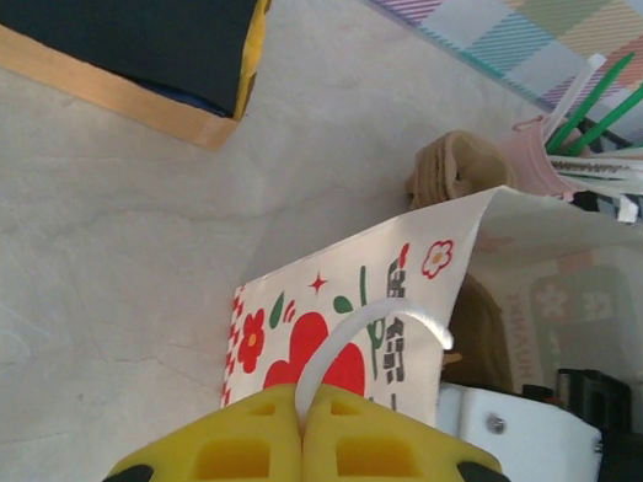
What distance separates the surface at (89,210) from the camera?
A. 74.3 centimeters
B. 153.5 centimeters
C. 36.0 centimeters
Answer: C.
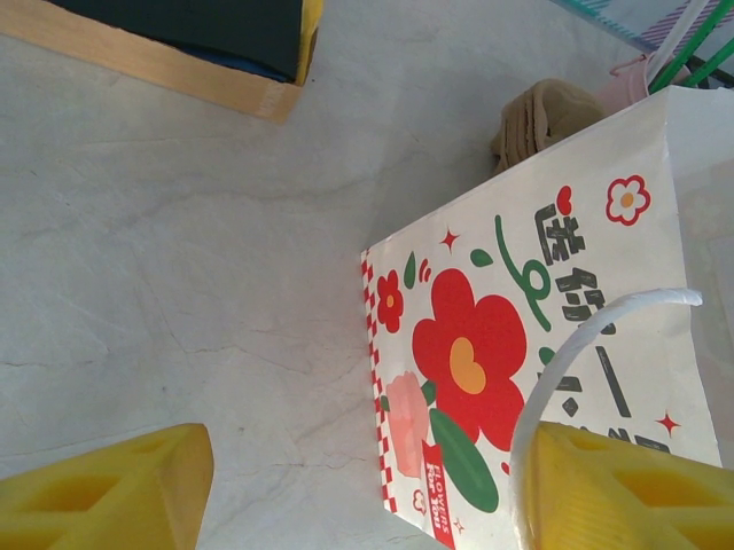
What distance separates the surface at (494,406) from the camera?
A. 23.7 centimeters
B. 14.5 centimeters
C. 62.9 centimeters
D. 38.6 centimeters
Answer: A.
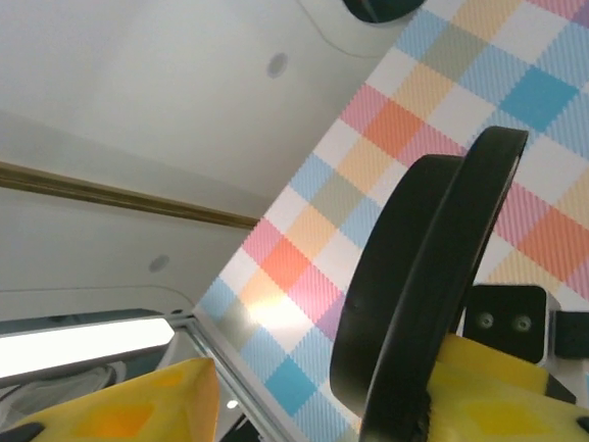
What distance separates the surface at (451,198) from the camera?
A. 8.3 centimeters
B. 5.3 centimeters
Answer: A.
